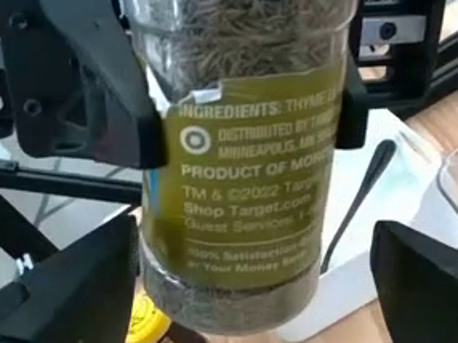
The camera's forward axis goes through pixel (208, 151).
- How is the yellow-green label positioned relative to the camera? Give its x, y, z in mm, where the axes are x right, y down, z forward.
= 5, 9, 96
